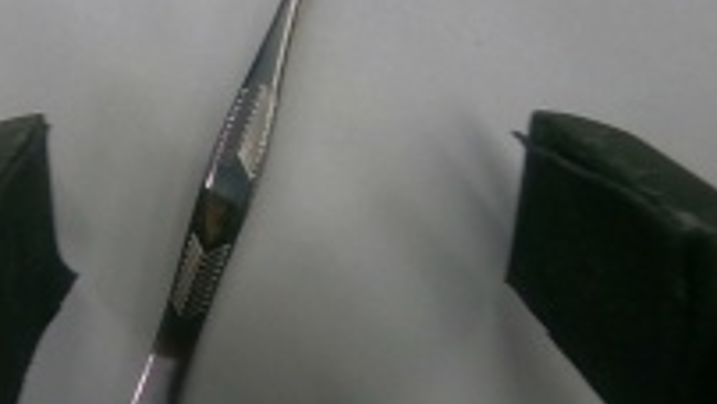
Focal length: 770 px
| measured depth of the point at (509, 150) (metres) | 0.12 |
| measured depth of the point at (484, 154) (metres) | 0.12 |
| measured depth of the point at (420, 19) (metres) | 0.12 |
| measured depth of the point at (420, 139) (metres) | 0.11 |
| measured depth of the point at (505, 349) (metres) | 0.11 |
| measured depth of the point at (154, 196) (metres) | 0.11 |
